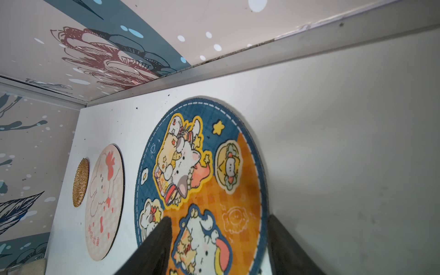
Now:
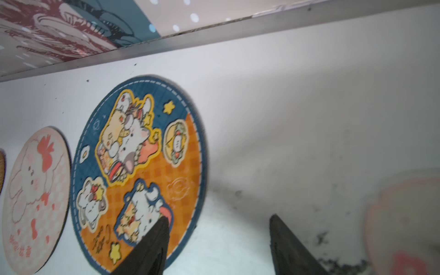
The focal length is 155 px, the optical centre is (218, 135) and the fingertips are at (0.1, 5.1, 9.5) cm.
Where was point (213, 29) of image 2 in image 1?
[236, 55]
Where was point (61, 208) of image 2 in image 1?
[117, 212]
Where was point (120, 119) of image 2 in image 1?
[172, 142]
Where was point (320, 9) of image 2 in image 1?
[355, 23]
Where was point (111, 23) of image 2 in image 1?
[153, 60]
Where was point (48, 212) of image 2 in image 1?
[109, 214]
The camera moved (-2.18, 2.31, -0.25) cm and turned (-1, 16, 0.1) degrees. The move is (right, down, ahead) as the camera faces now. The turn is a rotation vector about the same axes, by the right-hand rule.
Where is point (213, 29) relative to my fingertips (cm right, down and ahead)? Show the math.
In image 1: (236, 55)
Lens distortion: small, but non-square pixels can throw off triangulation
Depth by eye: about 16.1 cm
Right of the camera: about -0.6 cm
Down from the camera: about -10.4 cm
Offset = (right, down, depth) - fingertips = (-0.6, -10.4, 16.1) - (0.1, 5.1, 9.5) = (-0.7, -15.5, 6.6) cm
Between the fingers? no
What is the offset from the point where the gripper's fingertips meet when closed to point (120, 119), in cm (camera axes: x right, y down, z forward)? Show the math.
In image 1: (172, 142)
Lens distortion: small, but non-square pixels can throw off triangulation
Depth by eye: about 16.8 cm
Right of the camera: about -10.7 cm
Down from the camera: about -1.6 cm
Offset = (right, down, depth) - fingertips = (-10.7, -1.6, 16.8) - (0.1, 5.1, 9.5) = (-10.8, -6.7, 7.3) cm
Between the fingers? no
